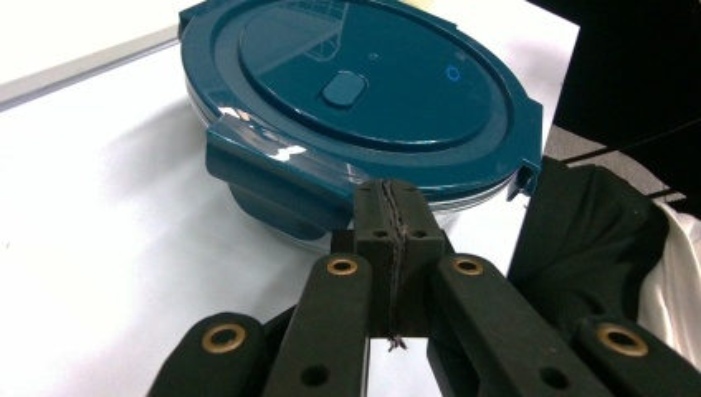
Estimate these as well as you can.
farther item, the dark cloth at (596, 248) vs point (220, 65) - the dark cloth at (596, 248)
farther item, point (202, 70) vs point (52, 260) - point (52, 260)
farther item, point (519, 217) vs point (228, 305) - point (519, 217)
farther item, point (544, 209) vs point (288, 65) - point (544, 209)
range the dark cloth at (596, 248) to point (202, 70) - 12 in
